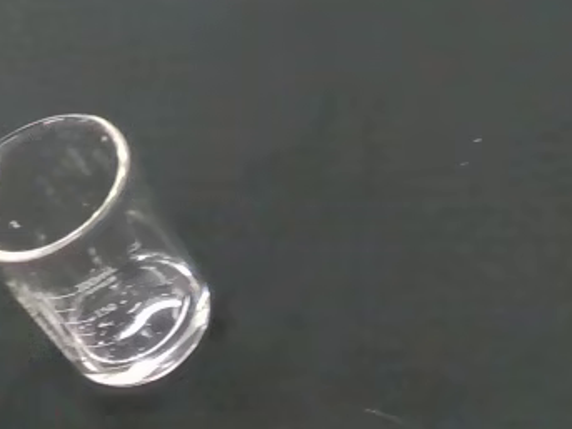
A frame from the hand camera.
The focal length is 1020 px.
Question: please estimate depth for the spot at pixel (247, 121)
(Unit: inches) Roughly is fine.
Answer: 20

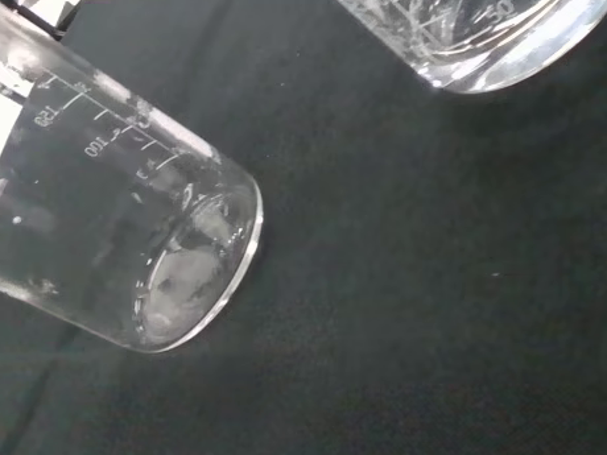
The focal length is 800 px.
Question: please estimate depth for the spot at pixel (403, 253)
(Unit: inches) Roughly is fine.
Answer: 7

